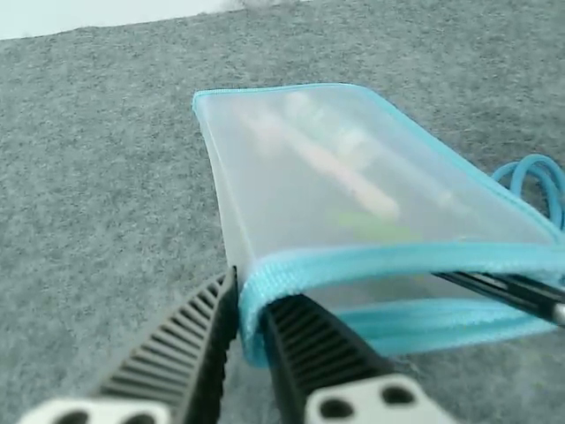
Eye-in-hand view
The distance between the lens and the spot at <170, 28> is 0.36 meters.
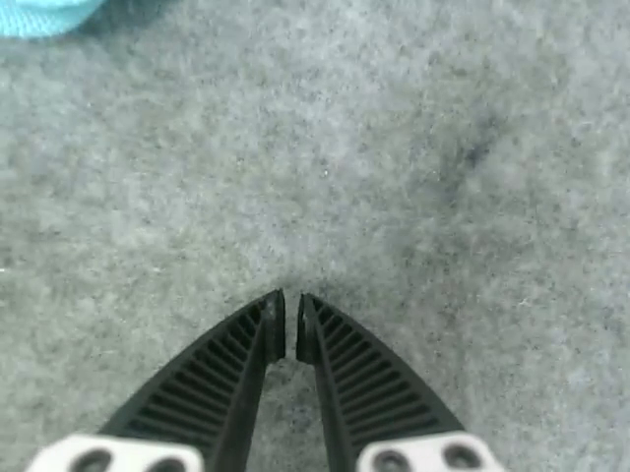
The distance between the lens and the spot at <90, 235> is 0.12 meters.
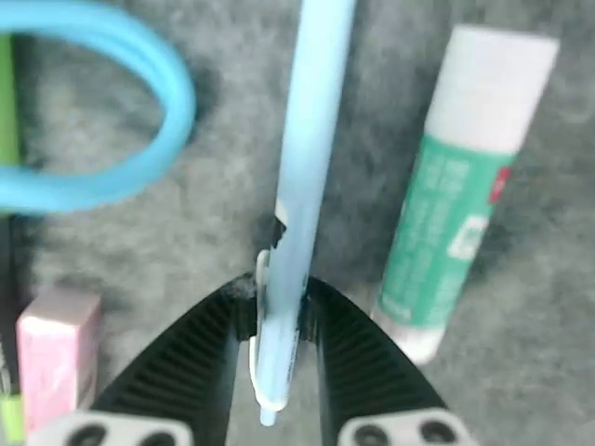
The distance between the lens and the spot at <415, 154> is 0.11 meters.
